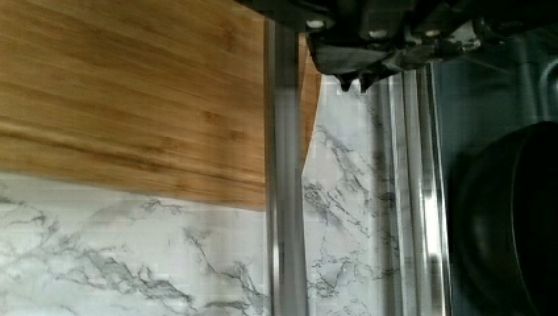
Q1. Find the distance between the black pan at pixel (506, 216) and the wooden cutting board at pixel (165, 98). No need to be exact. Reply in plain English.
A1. About 24 centimetres, straight-line.

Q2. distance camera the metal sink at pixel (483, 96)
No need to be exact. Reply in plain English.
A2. 41 centimetres from the camera.

